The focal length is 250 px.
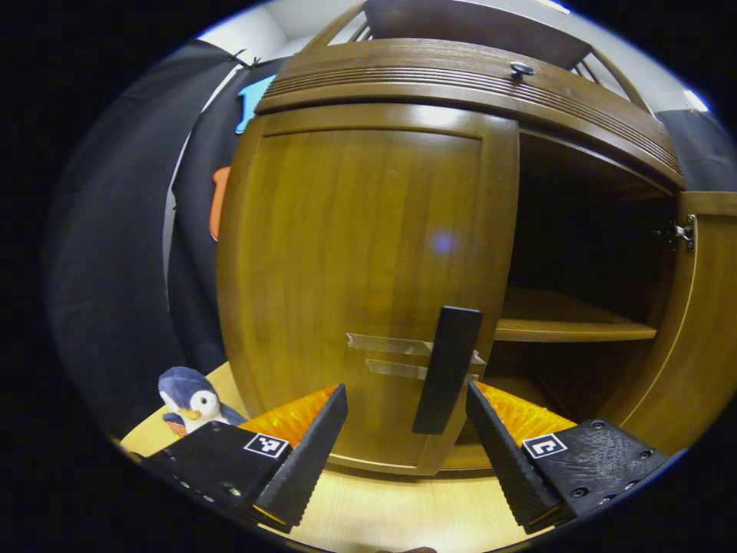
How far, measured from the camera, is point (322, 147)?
18.2 centimetres

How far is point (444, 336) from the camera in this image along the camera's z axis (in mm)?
157

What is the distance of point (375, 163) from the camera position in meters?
0.177

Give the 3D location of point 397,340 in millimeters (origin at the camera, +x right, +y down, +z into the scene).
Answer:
(24, 63, 204)

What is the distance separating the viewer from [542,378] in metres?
0.448

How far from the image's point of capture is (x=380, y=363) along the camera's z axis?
0.698 ft

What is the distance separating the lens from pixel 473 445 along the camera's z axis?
276mm

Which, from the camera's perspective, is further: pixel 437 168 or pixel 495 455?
pixel 437 168

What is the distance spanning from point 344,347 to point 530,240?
448 millimetres

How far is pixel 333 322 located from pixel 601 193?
411 millimetres

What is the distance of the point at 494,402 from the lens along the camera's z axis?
0.099 meters

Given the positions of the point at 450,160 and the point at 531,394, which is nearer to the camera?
the point at 450,160

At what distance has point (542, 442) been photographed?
0.165 feet

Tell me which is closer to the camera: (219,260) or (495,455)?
(495,455)

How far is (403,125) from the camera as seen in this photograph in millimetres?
164

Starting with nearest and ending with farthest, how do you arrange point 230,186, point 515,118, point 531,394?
point 515,118, point 230,186, point 531,394

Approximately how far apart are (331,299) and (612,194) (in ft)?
1.331

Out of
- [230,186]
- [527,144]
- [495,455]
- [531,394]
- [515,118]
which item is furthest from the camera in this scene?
[531,394]

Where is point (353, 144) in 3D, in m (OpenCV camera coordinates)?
(-0.017, -0.122, 0.177)

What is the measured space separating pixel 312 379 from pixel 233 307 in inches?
4.62

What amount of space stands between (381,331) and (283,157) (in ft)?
0.645

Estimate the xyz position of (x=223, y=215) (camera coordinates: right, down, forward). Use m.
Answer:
(-0.151, -0.069, 0.212)

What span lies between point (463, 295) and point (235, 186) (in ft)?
0.797
